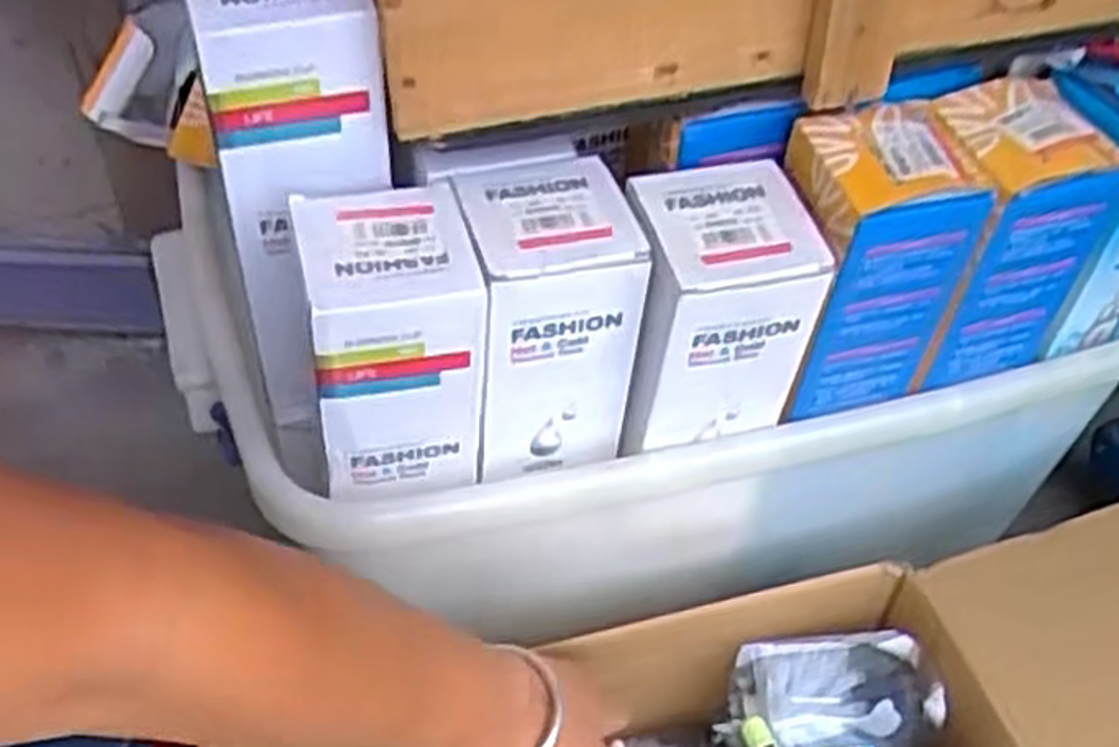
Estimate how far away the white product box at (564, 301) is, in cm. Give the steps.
Opposite edges: (548, 160), (578, 465)
Physical size ≈ 15.6 cm
Apparent size = √((578 − 548)² + (465 − 160)²) = 306 px
Focal length ≈ 1190 px
Distance from the camera = focal length × physical size / apparent size = 1190 × 15.6 / 306 = 60.7 cm
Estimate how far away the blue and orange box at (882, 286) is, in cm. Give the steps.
Opposite edges: (886, 105), (886, 401)
Physical size ≈ 15.2 cm
Apparent size = 401 − 105 = 296 px
Distance from the camera = focal length × physical size / apparent size = 1190 × 15.2 / 296 = 61.1 cm
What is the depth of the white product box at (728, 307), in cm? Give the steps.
Opposite edges: (724, 164), (724, 437)
Physical size ≈ 13.7 cm
Apparent size = 437 − 164 = 273 px
Distance from the camera = focal length × physical size / apparent size = 1190 × 13.7 / 273 = 59.7 cm
